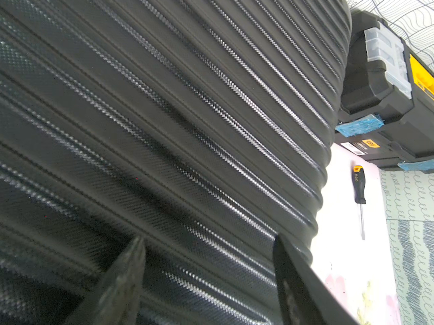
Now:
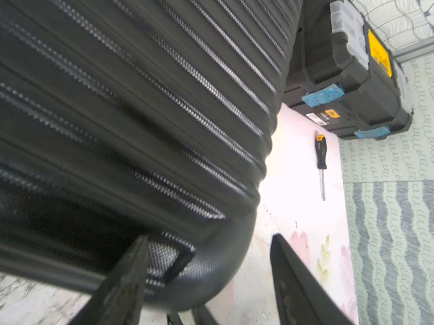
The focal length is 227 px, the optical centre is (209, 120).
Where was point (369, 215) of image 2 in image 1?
[420, 259]
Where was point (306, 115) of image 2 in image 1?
[340, 144]
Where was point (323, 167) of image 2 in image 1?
[362, 201]
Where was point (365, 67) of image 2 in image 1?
[408, 96]
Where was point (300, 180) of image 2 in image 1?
[335, 215]
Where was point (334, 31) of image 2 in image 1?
[370, 59]
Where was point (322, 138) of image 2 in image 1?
[360, 170]
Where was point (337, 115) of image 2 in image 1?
[376, 145]
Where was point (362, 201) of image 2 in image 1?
[410, 243]
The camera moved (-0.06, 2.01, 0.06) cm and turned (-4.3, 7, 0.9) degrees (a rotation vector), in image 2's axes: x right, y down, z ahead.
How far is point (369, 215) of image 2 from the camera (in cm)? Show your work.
Same point in image 1: (420, 259)
Lens distortion: small, but non-square pixels can throw off triangulation
Estimated depth ≈ 66.6 cm
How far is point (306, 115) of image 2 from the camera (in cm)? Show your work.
Same point in image 1: (340, 144)
Lens distortion: small
Corrected for the turn = (340, 144) rotated by (4.3, -7, -0.9) degrees = (305, 124)
Parallax in y = 124 − 115 = 9 px, too small to triangulate
Estimated depth ≈ 60.4 cm
